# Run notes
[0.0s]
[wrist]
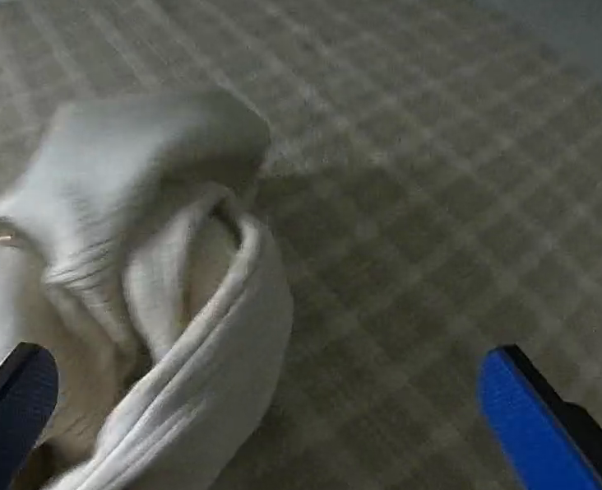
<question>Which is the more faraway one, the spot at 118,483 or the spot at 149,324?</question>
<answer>spot at 149,324</answer>
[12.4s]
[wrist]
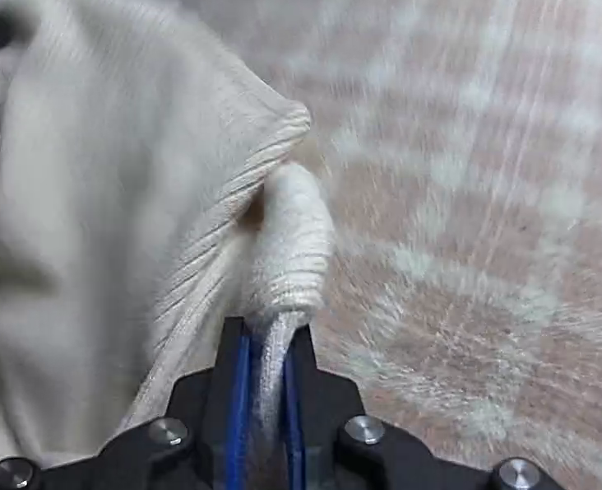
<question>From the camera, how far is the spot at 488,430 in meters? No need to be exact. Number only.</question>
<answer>0.15</answer>
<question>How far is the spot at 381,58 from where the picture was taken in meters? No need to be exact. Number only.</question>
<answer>0.24</answer>
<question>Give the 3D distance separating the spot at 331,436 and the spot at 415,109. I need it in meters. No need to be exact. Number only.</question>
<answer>0.17</answer>
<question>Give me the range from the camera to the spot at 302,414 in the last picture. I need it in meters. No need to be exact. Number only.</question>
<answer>0.09</answer>
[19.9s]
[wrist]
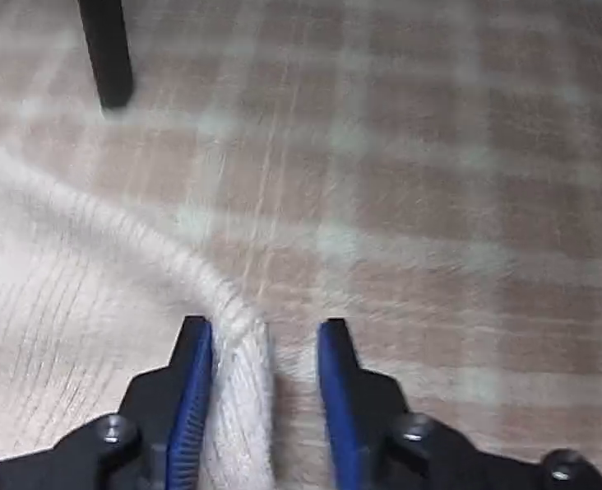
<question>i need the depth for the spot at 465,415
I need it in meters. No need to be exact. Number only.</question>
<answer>0.14</answer>
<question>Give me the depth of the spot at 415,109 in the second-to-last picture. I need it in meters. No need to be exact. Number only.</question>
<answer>0.22</answer>
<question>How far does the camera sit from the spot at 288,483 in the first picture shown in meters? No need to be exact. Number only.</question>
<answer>0.21</answer>
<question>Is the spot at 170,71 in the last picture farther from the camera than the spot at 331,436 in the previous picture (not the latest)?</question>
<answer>yes</answer>
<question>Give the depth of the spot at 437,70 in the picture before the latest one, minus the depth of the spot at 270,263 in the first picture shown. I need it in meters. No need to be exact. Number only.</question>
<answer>0.06</answer>
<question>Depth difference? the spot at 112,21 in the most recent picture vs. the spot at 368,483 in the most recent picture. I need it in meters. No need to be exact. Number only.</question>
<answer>0.10</answer>
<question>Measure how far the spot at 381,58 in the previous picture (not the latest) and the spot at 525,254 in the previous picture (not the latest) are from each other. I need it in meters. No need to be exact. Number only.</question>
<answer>0.13</answer>
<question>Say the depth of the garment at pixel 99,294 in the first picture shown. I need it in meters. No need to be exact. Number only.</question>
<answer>0.16</answer>
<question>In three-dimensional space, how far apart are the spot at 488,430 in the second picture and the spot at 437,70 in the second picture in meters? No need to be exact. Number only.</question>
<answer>0.16</answer>
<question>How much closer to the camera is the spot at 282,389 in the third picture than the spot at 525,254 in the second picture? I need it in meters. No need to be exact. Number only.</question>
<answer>0.03</answer>
